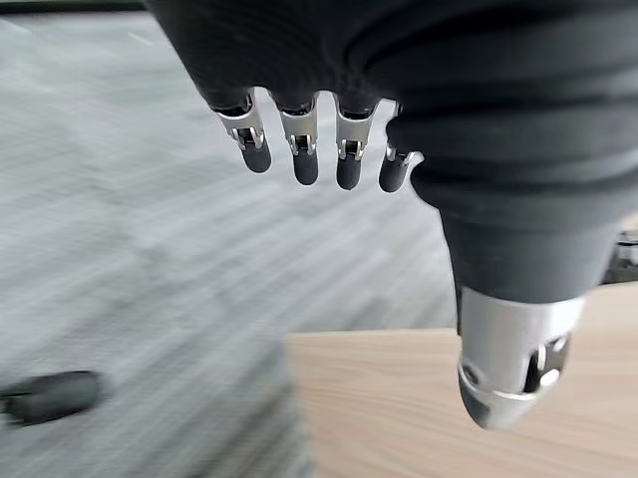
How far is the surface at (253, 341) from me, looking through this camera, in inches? The surface at (253, 341) lies at roughly 26.4 inches from the camera.
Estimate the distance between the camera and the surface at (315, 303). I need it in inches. The surface at (315, 303) lies at roughly 31.3 inches from the camera.
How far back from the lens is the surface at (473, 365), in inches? In camera coordinates, the surface at (473, 365) has a depth of 3.2 inches.
